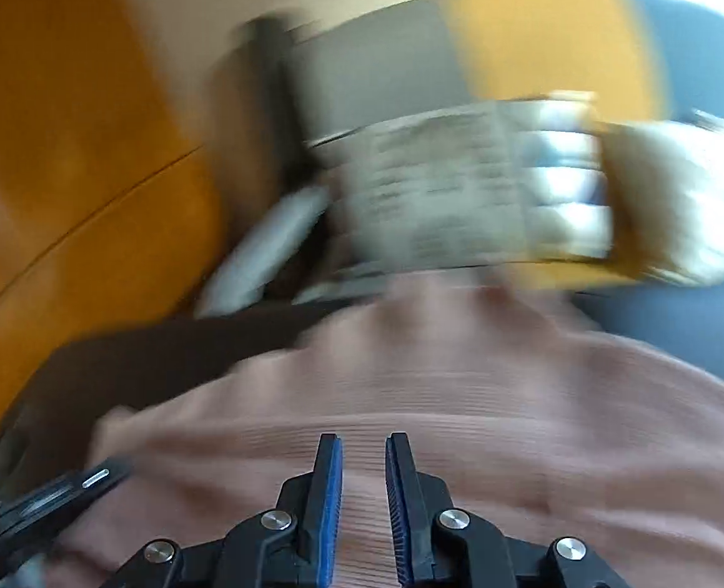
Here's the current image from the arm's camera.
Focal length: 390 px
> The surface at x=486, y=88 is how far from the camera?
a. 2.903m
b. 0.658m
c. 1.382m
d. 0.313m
b
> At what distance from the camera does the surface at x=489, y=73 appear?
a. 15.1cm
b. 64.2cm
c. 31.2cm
b
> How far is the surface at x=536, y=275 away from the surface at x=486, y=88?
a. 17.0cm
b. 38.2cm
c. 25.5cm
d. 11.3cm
b
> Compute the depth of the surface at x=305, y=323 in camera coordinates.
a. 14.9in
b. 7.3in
a
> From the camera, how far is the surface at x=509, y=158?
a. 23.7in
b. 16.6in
a
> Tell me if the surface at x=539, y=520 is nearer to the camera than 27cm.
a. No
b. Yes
b
